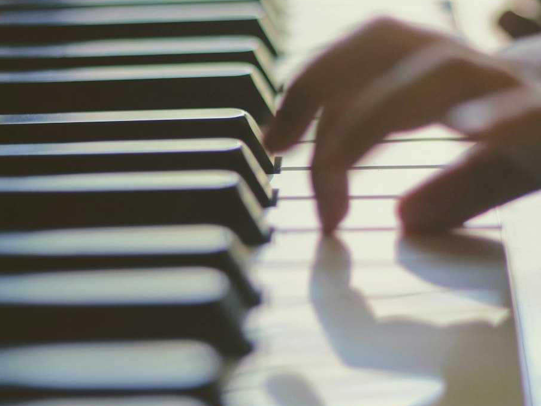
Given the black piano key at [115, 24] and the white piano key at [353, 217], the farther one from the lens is the black piano key.
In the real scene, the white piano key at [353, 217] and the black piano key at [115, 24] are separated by 92 millimetres, point to point.
